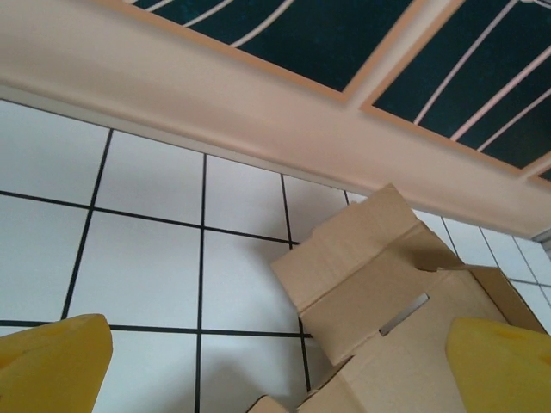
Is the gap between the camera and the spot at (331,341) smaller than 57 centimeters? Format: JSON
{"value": true}

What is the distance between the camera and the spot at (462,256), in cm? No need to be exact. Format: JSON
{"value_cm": 52}

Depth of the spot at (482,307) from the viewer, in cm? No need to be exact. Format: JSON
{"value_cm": 31}

